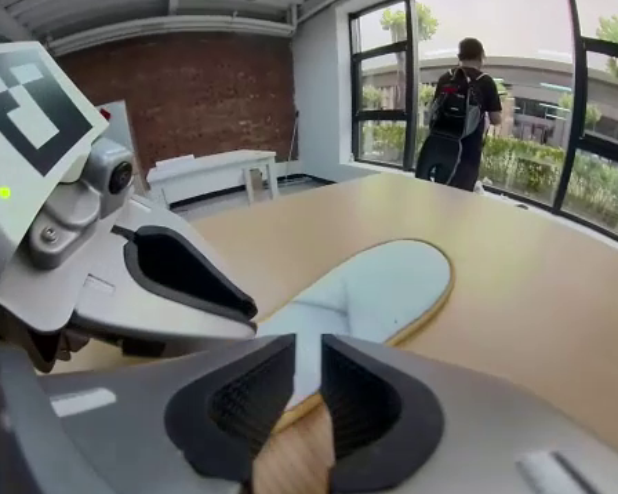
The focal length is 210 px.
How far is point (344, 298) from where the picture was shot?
0.605 feet

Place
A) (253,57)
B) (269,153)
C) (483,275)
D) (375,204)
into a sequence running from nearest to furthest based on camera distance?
1. (483,275)
2. (375,204)
3. (269,153)
4. (253,57)

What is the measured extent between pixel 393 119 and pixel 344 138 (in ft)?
2.449

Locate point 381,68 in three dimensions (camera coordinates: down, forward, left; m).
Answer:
(-2.148, 1.913, -0.878)

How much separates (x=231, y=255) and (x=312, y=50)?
11.305ft

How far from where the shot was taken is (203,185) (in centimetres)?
285.3

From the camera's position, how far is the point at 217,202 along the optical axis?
9.073 ft

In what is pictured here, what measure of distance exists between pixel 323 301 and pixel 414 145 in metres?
2.494

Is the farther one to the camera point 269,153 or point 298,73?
point 298,73

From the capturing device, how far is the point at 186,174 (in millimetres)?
1000

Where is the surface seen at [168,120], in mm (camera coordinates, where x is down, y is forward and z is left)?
(-1638, 2155, 1871)

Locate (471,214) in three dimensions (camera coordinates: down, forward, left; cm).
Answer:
(-5.7, 33.1, -30.9)

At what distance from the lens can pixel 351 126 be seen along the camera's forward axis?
8.523 feet

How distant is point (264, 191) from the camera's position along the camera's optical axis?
9.852ft

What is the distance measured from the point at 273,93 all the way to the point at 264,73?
33.7 centimetres

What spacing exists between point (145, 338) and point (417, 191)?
535 millimetres

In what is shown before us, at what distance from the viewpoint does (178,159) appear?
3.876 ft

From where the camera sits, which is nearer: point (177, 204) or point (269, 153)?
point (269, 153)

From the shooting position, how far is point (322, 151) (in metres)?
2.985

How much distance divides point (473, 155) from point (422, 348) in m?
1.536

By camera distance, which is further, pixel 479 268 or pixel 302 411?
pixel 479 268

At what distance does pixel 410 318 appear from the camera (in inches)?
6.29

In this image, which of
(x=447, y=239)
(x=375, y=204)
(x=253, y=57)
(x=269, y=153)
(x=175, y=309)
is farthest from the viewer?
(x=253, y=57)
